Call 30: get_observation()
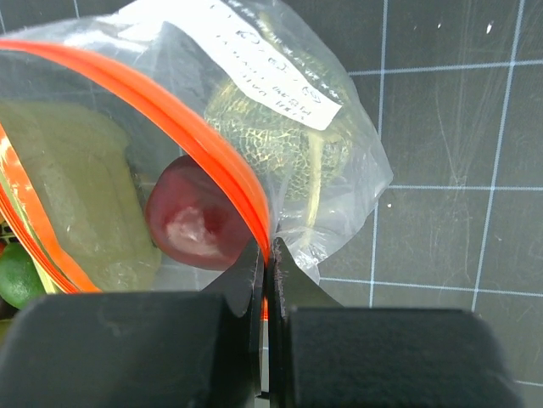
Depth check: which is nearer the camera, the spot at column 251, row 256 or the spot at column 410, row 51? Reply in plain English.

The spot at column 251, row 256 is the nearer one.

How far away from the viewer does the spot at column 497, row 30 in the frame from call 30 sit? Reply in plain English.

The camera is 27.3 cm from the spot at column 497, row 30 in the frame from call 30.

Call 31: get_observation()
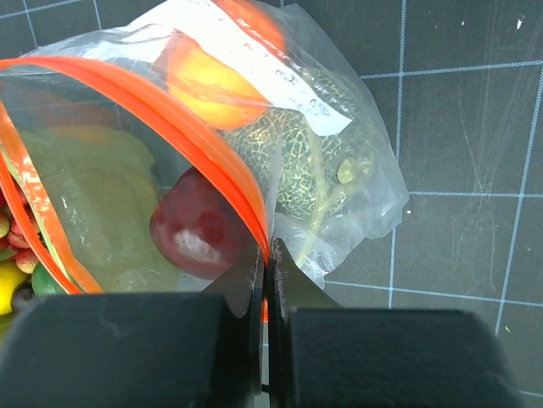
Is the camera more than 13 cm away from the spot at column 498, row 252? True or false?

True.

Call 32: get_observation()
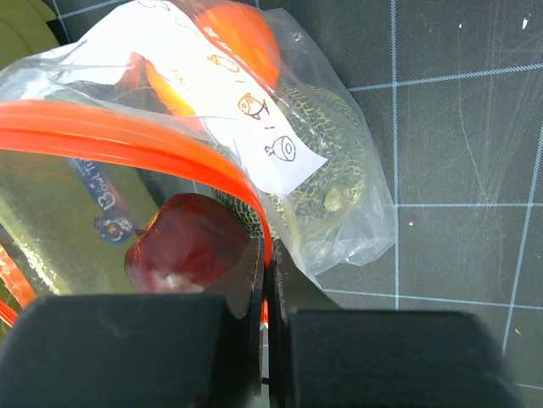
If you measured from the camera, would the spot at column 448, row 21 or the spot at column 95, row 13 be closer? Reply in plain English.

The spot at column 448, row 21, it seems.

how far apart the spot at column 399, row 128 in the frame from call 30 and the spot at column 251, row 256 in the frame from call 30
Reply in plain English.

Roughly 25.2 cm in a straight line.

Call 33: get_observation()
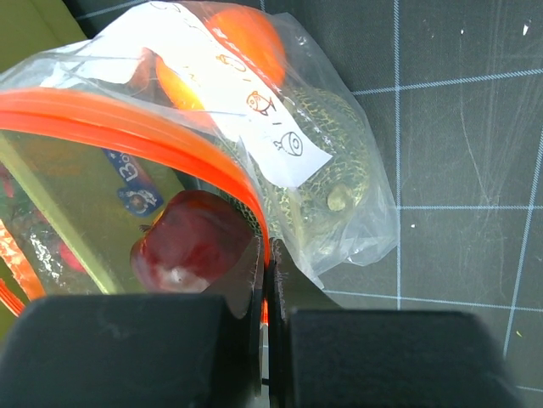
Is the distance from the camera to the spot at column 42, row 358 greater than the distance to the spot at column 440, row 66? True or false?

False.

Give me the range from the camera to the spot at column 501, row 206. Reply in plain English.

The depth is 28.1 cm.

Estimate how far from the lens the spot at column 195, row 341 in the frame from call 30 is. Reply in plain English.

The depth is 3.2 cm.

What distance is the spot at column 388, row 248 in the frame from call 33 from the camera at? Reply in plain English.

The depth is 33.0 cm.

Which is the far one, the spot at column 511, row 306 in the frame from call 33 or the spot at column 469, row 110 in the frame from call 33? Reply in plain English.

the spot at column 511, row 306 in the frame from call 33

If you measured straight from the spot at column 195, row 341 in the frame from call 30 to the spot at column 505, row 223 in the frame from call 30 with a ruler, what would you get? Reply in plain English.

Around 36.6 cm, point to point.

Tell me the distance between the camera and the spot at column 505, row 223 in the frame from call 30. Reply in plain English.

Approximately 31.6 cm.

